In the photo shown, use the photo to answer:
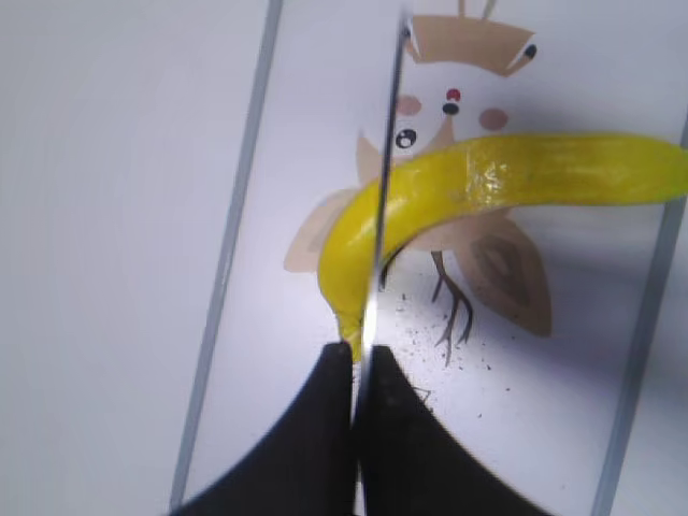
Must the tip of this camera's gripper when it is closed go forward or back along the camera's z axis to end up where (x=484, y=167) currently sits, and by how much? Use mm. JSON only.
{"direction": "forward", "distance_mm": 119}

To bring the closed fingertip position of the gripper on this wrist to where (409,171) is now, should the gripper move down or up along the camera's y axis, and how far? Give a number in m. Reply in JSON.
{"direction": "up", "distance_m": 0.066}

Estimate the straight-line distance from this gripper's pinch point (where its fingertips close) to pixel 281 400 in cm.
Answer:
19.6

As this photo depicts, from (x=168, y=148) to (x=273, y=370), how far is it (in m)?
0.146

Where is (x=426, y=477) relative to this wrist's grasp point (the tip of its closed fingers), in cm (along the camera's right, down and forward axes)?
(0.8, -0.2, -5.1)

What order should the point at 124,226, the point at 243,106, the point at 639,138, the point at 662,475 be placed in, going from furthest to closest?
the point at 124,226 > the point at 243,106 > the point at 662,475 > the point at 639,138

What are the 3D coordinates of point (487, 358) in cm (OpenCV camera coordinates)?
(7.2, 5.9, 27.1)

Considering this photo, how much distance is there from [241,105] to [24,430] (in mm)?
264

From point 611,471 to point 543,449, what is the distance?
1.25 inches

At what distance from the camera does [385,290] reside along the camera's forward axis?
28.3 cm

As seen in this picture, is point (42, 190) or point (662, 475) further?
point (42, 190)

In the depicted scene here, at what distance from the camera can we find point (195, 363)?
0.320 m

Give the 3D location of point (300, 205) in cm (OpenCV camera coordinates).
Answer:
(-2.6, -2.0, 29.4)

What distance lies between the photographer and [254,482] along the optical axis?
0.068 meters

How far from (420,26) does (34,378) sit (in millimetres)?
327

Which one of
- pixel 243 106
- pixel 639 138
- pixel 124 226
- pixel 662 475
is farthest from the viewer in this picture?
pixel 124 226

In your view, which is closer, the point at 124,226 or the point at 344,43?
the point at 344,43

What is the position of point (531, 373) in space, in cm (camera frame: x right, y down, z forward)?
(9.2, 6.6, 26.5)

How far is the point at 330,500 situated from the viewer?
6.5 centimetres

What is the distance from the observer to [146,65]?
1.047ft

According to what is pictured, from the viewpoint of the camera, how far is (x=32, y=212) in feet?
1.139

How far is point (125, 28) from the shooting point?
322mm

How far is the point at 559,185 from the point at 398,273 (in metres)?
0.092

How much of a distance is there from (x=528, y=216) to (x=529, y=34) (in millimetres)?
89

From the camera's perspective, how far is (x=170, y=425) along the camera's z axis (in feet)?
1.072

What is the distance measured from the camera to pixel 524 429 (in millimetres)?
267

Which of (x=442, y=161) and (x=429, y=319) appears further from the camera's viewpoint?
(x=429, y=319)
